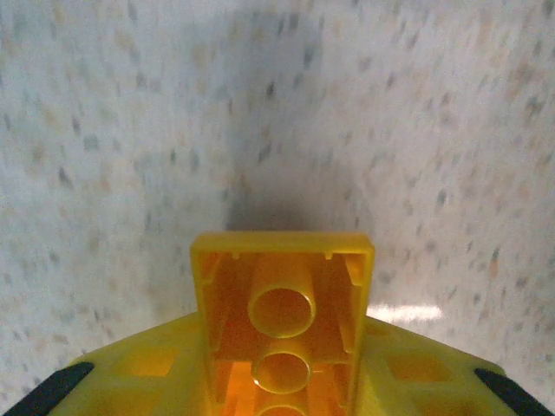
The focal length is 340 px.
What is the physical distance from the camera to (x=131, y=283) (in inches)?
3.40

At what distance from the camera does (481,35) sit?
72 millimetres

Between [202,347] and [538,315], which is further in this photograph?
[538,315]

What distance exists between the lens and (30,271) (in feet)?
0.272

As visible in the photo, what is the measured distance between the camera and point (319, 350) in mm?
70

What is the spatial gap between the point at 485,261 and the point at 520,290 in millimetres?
17

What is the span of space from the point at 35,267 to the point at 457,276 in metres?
0.111

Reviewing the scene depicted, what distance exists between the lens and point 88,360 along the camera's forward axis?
0.210ft

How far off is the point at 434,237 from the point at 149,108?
0.250 ft

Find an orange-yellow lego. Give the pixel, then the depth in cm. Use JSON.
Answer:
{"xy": [282, 316], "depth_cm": 6.9}

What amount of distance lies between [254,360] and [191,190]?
40 millimetres

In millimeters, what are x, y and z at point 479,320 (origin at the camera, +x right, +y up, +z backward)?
(60, -34, -100)

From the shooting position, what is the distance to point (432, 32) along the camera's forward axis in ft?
0.232

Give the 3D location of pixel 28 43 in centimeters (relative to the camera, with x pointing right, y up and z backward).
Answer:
(-4.9, 3.2, -6.6)

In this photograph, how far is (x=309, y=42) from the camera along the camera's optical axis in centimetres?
6.9

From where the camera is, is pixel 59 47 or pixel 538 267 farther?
pixel 538 267

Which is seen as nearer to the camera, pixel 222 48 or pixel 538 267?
pixel 222 48

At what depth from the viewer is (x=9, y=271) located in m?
0.082
